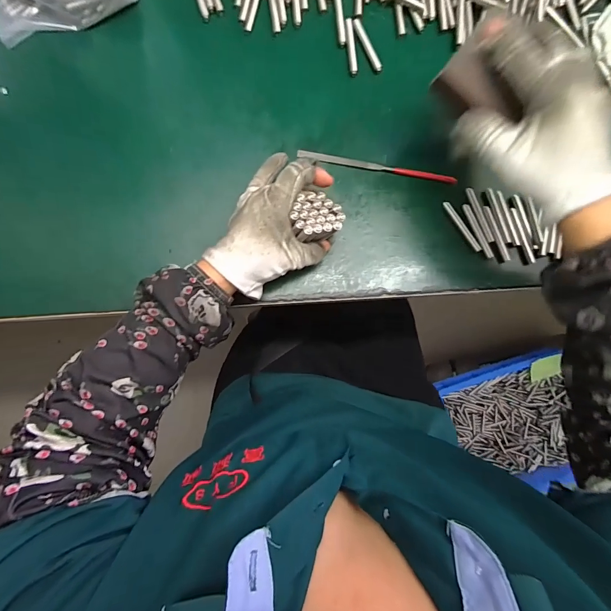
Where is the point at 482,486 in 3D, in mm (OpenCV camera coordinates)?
(124, 127, 244)

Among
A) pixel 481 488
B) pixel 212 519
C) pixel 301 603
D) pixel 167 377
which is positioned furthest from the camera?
pixel 167 377

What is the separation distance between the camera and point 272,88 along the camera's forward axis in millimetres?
357

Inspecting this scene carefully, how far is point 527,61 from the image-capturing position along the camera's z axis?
23.2cm

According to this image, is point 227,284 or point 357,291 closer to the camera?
point 227,284

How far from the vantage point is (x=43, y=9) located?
34.6cm

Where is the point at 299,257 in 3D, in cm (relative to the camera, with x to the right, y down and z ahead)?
(-0.6, -4.2, 30.2)

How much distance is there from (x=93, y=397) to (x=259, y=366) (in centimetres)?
26.1

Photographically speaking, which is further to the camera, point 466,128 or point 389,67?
point 389,67

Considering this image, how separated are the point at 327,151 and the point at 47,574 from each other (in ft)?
1.233

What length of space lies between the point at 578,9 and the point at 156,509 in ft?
2.010

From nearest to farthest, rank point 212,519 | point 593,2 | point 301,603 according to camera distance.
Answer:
point 301,603
point 212,519
point 593,2

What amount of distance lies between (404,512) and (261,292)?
0.667 ft

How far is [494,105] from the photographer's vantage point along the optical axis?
9.98 inches

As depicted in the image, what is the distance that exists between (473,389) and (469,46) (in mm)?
887

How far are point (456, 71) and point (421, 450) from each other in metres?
0.294

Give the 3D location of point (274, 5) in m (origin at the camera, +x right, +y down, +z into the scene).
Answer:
(-0.032, -0.308, 0.359)

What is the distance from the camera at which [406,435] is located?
0.328 meters

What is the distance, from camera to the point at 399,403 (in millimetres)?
452

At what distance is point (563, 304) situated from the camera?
0.258m

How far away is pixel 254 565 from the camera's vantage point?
0.572 feet

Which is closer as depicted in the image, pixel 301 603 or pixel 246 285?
pixel 301 603

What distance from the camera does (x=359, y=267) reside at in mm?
342
